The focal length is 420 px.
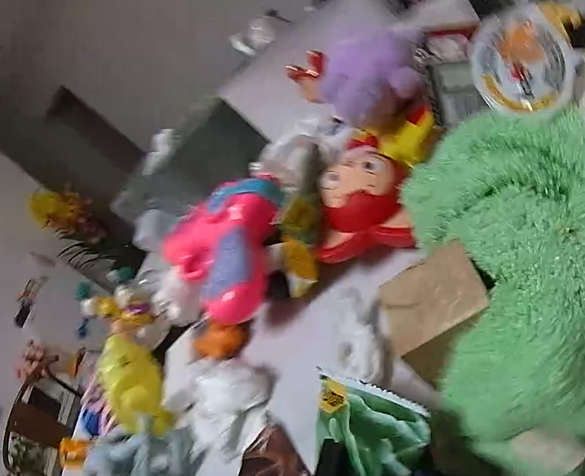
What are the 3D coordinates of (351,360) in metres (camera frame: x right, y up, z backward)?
(0.027, -0.055, -0.182)

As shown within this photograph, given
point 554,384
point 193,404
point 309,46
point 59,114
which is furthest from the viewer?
point 59,114

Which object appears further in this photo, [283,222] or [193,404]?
[193,404]

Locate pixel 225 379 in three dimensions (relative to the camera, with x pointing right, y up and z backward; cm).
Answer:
(-3.8, -7.5, -21.6)

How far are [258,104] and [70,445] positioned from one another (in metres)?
0.379

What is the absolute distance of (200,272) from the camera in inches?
11.37

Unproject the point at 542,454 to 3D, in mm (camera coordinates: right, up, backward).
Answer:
(59, -49, -75)

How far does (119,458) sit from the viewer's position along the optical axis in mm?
243

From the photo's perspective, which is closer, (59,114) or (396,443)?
(396,443)

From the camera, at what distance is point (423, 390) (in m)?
0.146

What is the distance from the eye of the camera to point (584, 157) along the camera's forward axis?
0.099 metres

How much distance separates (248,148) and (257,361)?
263mm

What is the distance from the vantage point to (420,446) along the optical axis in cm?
9.2

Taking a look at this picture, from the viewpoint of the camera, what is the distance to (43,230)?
2.607 metres

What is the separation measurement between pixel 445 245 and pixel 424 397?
5.8 centimetres

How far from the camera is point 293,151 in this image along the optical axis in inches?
13.11

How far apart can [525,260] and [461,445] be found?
0.184 feet

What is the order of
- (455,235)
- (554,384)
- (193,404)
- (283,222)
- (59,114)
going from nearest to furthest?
(554,384), (455,235), (283,222), (193,404), (59,114)

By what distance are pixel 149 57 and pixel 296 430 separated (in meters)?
3.534

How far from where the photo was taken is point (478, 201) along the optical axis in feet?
0.416

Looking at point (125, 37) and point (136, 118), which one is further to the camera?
point (136, 118)

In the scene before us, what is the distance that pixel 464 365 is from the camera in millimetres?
102

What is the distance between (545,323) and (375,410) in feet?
0.171
